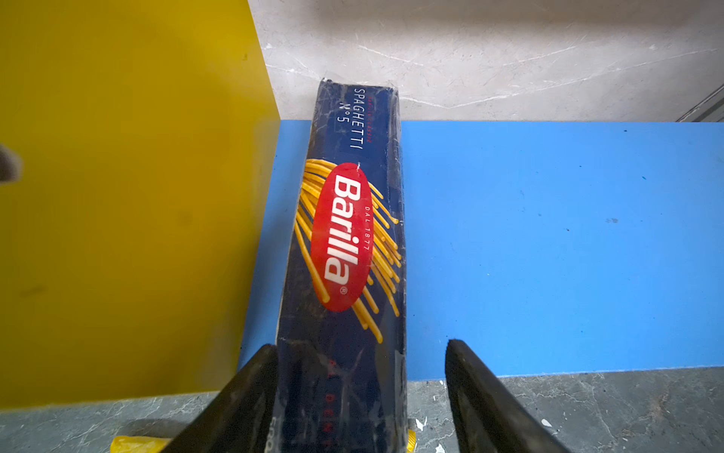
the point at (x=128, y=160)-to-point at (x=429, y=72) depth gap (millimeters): 267
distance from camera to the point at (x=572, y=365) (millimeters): 147
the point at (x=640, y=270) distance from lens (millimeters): 178
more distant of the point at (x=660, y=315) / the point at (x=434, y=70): point at (x=434, y=70)
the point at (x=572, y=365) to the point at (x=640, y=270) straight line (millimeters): 91
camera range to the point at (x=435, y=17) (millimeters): 294
